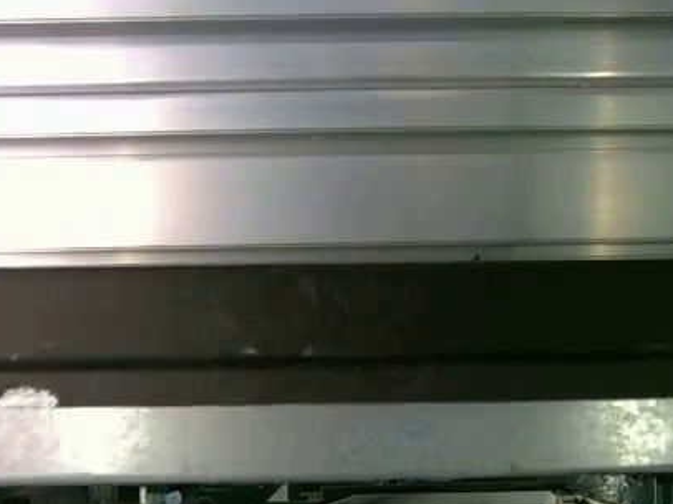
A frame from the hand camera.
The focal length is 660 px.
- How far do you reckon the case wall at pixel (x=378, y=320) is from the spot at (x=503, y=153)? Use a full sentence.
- The spot at (x=503, y=153) lies at a distance from the case wall at pixel (x=378, y=320) of about 7.3 in.
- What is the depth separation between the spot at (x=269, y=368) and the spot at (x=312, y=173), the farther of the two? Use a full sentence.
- Behind the spot at (x=269, y=368), at a greater camera distance, sits the spot at (x=312, y=173), by 6.9 in.
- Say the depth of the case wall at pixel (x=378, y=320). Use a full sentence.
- The case wall at pixel (x=378, y=320) appears at a camera distance of 2.2 in.
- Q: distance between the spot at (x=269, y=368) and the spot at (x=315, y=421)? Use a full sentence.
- A straight line from the spot at (x=269, y=368) to the spot at (x=315, y=421) would be 0.2 in long.
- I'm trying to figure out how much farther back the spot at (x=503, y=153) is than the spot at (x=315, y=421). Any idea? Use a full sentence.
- The extra depth of the spot at (x=503, y=153) over the spot at (x=315, y=421) is 6.8 in.
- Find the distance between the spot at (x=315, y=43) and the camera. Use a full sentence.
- The range from the camera to the spot at (x=315, y=43) is 9.1 in.
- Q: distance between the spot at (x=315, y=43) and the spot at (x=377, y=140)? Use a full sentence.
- A straight line from the spot at (x=315, y=43) to the spot at (x=377, y=140) would be 1.5 in long.
